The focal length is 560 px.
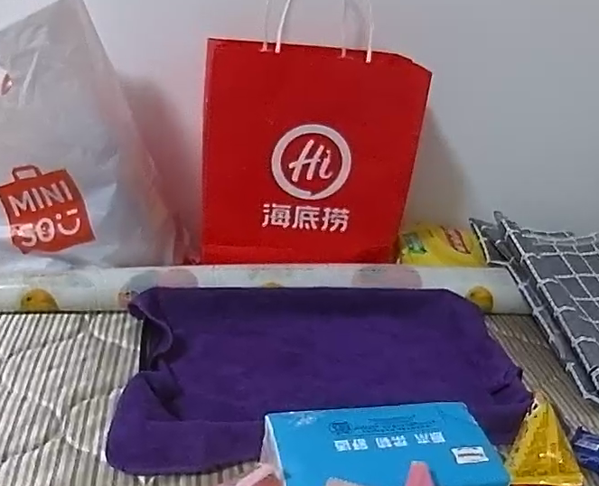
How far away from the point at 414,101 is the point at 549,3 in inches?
11.55

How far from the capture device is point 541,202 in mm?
797

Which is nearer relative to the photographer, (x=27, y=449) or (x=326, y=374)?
(x=27, y=449)

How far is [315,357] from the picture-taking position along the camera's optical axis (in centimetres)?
52.9

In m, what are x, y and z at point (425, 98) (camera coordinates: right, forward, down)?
(0.132, 0.577, -0.158)

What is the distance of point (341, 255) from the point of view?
652 mm

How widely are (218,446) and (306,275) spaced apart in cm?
25.7

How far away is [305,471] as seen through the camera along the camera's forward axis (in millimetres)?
321

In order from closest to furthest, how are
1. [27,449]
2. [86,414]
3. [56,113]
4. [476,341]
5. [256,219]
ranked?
[27,449] < [86,414] < [56,113] < [476,341] < [256,219]

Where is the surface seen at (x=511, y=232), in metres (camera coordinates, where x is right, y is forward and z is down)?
(0.263, 0.660, -0.019)

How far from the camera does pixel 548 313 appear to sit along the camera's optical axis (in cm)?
60.0

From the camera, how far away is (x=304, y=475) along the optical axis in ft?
1.04

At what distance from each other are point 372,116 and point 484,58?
0.23 m

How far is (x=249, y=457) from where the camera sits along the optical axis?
38.9 cm

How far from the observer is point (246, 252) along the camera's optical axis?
0.64 m

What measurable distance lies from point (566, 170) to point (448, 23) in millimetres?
296

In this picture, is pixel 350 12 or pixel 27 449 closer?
pixel 27 449

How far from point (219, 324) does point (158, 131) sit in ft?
0.87

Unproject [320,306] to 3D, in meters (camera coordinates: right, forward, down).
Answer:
(0.022, 0.590, 0.068)

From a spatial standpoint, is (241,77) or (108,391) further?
(241,77)

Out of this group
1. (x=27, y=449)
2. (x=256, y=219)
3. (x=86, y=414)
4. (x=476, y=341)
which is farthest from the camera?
(x=256, y=219)

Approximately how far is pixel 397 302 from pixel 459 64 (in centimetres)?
33.0

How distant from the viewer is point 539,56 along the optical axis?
27.24 inches
